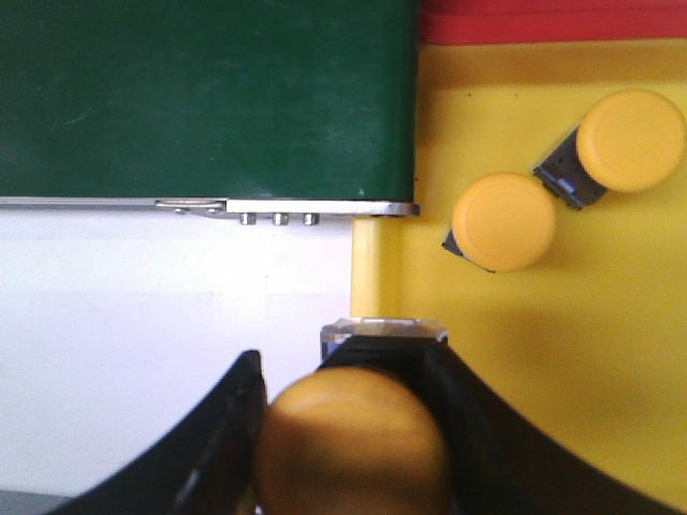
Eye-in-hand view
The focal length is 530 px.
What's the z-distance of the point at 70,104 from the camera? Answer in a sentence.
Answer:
The point at 70,104 sits about 237 mm away.
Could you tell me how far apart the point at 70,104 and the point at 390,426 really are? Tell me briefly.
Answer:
Approximately 215 mm.
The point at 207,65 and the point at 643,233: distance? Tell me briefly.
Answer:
Looks like 222 mm.
